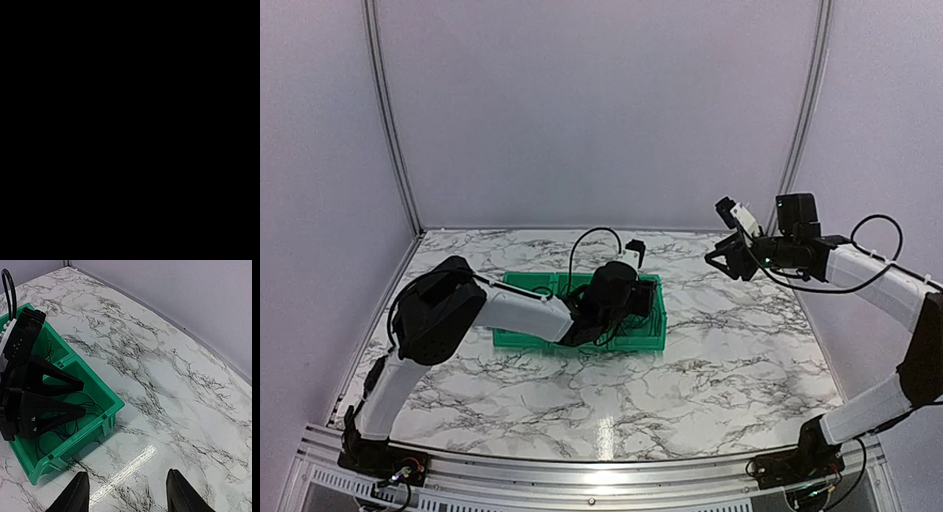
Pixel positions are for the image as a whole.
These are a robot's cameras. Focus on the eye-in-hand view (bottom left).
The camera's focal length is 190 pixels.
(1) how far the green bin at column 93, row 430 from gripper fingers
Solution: About 168 mm.
